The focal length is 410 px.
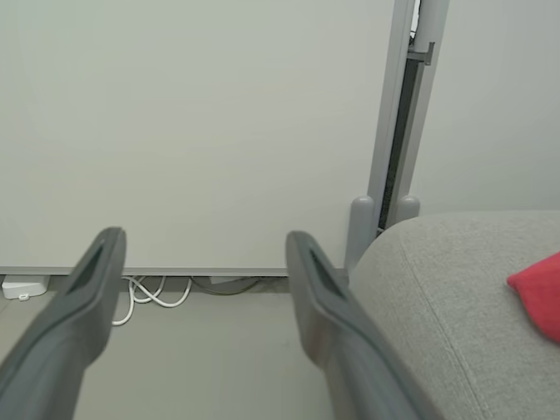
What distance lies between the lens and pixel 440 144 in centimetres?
74.7

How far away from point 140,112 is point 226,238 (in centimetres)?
29.0

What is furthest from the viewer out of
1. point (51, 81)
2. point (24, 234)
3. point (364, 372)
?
point (24, 234)

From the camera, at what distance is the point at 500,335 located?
0.32m

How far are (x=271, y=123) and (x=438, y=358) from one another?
0.48 m

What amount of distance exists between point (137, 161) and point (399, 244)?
47.2cm

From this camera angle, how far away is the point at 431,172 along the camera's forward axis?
2.529 feet

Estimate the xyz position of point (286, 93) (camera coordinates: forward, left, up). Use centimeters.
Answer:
(68.2, -0.9, 19.1)

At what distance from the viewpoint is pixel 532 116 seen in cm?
73.3

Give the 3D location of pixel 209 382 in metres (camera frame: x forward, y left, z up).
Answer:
(0.677, 0.120, -0.296)

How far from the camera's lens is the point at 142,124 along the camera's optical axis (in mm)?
682

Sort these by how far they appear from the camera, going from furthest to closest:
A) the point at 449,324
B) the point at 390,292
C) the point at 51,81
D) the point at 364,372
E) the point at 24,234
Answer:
the point at 24,234 → the point at 51,81 → the point at 390,292 → the point at 449,324 → the point at 364,372

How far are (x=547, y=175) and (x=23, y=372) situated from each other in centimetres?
88.9

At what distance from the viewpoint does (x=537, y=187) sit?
0.80 metres

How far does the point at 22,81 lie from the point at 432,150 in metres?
0.71

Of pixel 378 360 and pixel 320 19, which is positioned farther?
pixel 320 19

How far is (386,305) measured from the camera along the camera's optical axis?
0.41 meters

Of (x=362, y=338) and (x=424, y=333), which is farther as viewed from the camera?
(x=424, y=333)

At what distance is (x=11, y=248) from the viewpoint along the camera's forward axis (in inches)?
30.52

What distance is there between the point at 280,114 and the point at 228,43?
142mm

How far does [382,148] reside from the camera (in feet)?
2.44

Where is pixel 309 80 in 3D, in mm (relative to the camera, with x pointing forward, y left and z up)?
(676, -44, 209)

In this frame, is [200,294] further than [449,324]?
Yes
